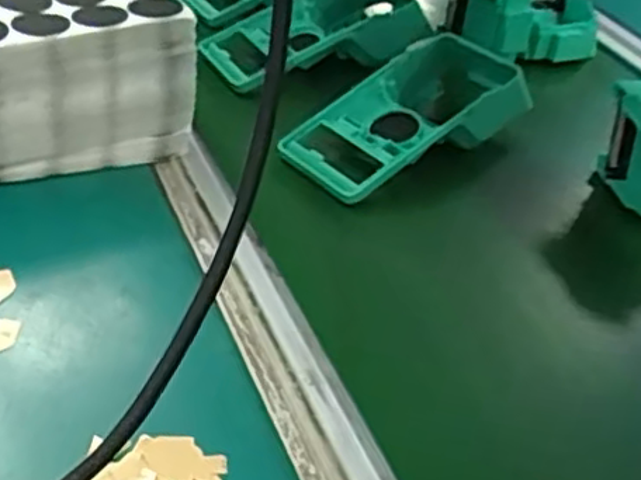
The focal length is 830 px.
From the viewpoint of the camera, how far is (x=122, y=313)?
45.0 cm

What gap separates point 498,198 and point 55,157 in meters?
0.299

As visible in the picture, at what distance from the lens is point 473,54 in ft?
2.152

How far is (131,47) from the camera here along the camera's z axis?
53.4 centimetres

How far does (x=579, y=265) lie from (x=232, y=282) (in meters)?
0.218

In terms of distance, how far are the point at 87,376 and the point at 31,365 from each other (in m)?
0.031

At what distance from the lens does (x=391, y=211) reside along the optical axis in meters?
0.573

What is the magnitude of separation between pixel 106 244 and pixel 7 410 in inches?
5.51

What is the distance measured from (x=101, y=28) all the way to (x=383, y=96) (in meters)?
0.219

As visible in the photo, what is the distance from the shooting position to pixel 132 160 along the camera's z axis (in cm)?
57.1

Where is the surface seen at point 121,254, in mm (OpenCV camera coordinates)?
(-122, 10, 498)

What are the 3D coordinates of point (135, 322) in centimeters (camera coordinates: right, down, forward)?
(-10.2, 4.5, 44.5)

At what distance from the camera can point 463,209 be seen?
572mm

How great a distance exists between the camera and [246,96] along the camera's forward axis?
680 millimetres

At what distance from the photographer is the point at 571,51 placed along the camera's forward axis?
0.766 metres

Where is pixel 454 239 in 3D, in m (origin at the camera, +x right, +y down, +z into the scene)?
(0.086, 0.001, 0.553)

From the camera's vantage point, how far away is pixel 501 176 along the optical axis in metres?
0.605
